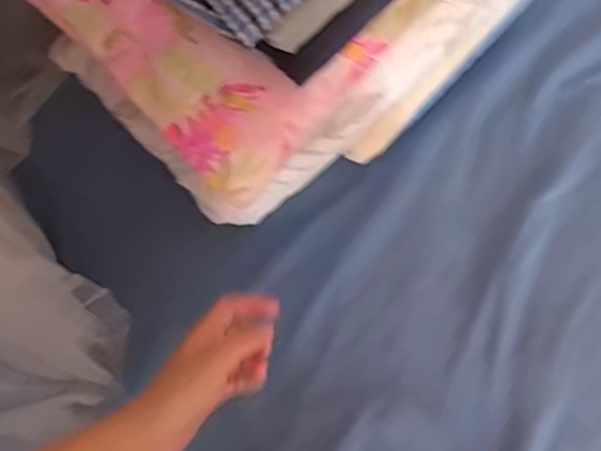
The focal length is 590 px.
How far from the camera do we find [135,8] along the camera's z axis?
53.7 centimetres

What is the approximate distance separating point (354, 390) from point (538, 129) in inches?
13.56

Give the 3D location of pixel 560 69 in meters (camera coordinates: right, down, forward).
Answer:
(0.300, -0.180, 0.626)

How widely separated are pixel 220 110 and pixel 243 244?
19.6 cm

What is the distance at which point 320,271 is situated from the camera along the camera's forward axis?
66.4 cm

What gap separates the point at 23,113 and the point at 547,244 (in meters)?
0.62

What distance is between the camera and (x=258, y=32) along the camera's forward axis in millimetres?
447

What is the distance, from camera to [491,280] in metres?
0.62

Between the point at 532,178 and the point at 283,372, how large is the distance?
334mm

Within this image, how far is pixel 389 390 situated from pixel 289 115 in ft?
1.02

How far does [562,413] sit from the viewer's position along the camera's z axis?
57.5cm

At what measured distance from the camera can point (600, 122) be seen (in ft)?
2.00

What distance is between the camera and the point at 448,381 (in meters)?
0.62

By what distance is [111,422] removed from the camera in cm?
45.2

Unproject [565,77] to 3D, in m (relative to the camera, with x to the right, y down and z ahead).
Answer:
(0.305, -0.171, 0.624)

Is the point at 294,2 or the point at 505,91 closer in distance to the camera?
the point at 294,2

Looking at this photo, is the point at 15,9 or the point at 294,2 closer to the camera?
the point at 294,2

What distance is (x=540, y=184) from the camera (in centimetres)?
61.7

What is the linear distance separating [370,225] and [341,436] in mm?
215

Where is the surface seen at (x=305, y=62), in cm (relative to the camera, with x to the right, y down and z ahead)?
(0.7, -13.5, 49.3)
